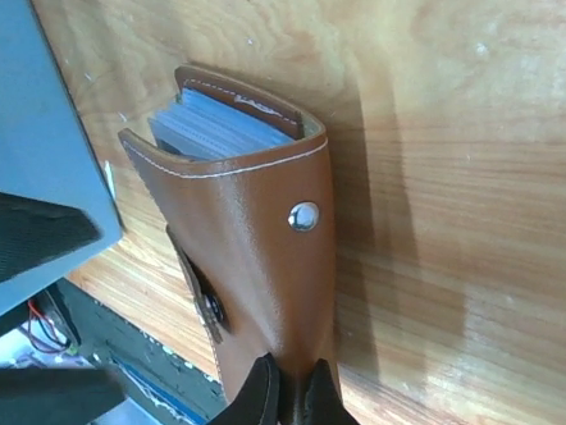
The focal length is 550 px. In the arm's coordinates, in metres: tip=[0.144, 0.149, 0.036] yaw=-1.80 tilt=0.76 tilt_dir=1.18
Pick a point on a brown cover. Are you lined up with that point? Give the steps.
Brown cover: at (258, 266)
Spot straight below the gripper: (361, 316)
Gap right in the picture: about -0.002 m
Gap up in the picture: about 0.040 m
Picture right, in the arm's axes = (cos(yaw), sin(yaw)) = (cos(-1.80), sin(-1.80)) = (-0.227, -0.974)
Picture up, in the arm's axes = (-sin(yaw), cos(yaw)) = (0.974, -0.227)
Move = gap right * picture right + gap up * picture up = -0.002 * (-0.227, -0.974) + 0.040 * (0.974, -0.227) = (0.039, -0.007) m
Goal = tip + move = (0.144, 0.149) + (0.039, -0.007) = (0.183, 0.142) m
Length of the move = sqrt(0.039^2 + (-0.007)^2) = 0.040 m
Lined up (within 0.02 m)? 0.040 >= 0.02, so no
